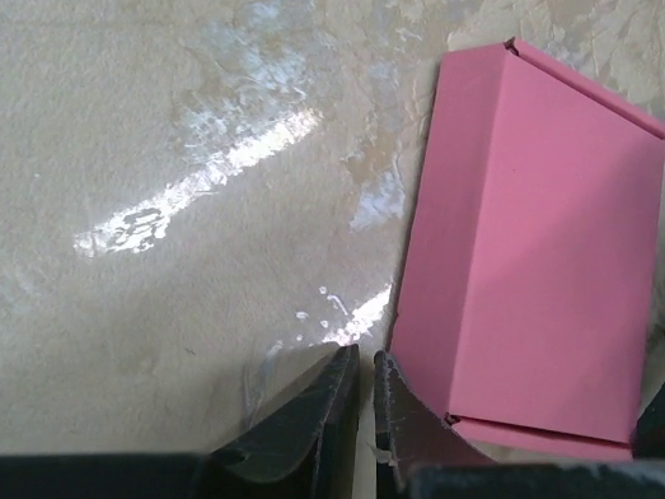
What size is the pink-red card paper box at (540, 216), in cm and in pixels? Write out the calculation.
Real span ≈ 12.6 cm
Endpoints: (503, 443), (566, 67)
Span in pixels = √((566 - 503)² + (443 - 67)²) = 381 px
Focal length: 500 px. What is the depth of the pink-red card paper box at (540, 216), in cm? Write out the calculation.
Depth = focal length · real span / span in pixels = 500 · 12.6 / 381 = 16.5 cm
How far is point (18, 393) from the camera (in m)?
0.115
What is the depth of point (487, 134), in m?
0.153
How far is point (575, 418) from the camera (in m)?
0.160
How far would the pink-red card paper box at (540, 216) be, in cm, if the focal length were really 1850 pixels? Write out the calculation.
Depth = focal length · real span / span in pixels = 1850 · 12.6 / 381 = 61.2 cm
